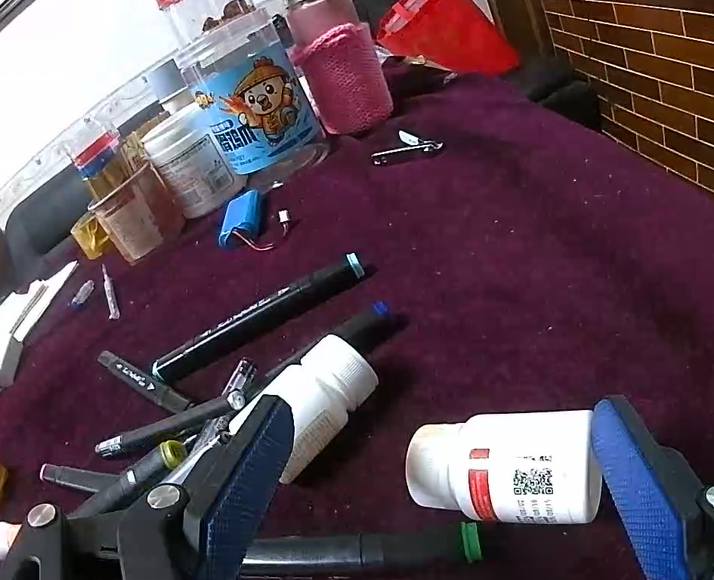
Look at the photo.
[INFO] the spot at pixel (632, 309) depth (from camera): 16.3 cm
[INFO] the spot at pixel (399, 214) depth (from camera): 30.1 cm
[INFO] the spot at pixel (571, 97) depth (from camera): 97.0 cm
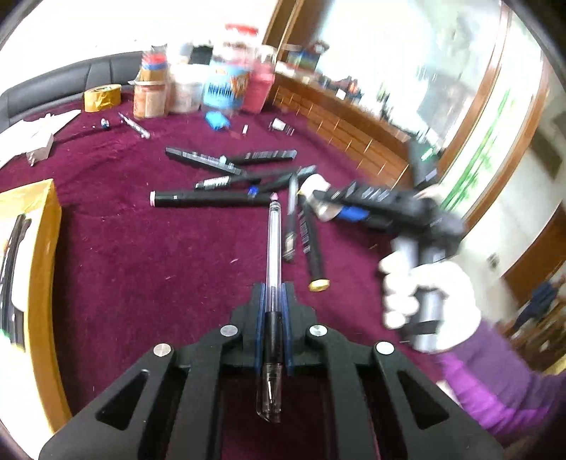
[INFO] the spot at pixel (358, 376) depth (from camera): 5.5 cm
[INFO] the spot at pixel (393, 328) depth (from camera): 18.0 cm
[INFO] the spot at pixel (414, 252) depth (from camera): 18.6 cm
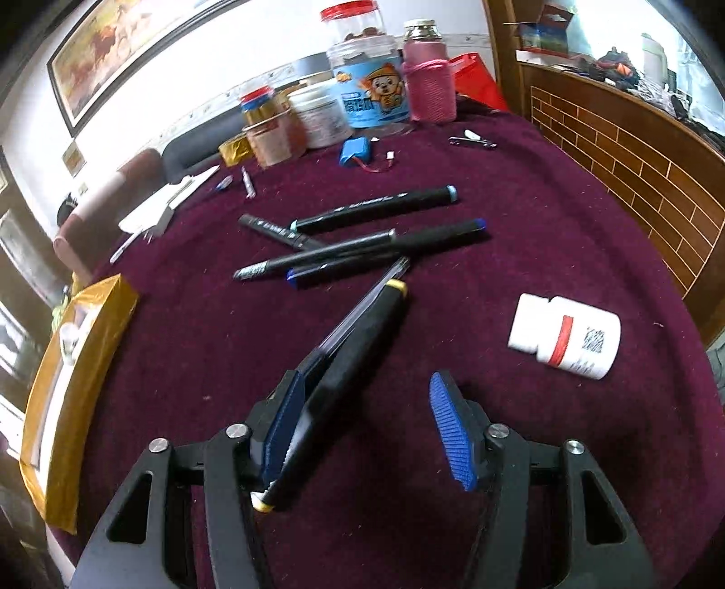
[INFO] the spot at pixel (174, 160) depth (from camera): 123.1 cm
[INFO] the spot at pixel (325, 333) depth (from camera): 16.9 cm
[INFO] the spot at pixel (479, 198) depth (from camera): 22.0 cm
